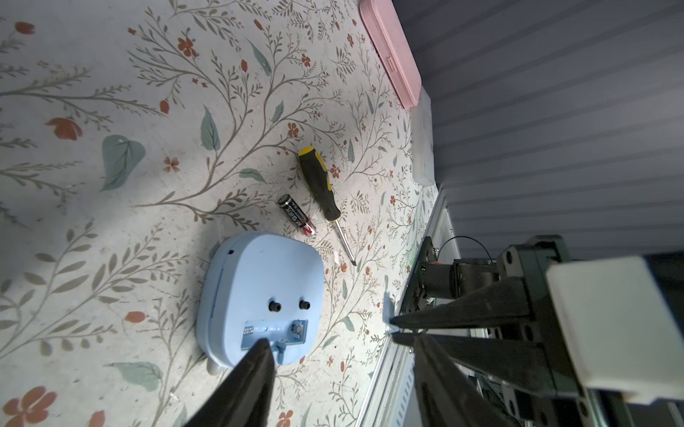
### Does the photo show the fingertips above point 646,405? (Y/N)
Y

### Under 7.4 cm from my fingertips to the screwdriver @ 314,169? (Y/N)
N

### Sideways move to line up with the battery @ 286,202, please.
5.1 cm left

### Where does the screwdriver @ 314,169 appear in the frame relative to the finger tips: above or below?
above

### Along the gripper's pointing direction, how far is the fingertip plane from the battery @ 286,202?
approximately 14.2 cm

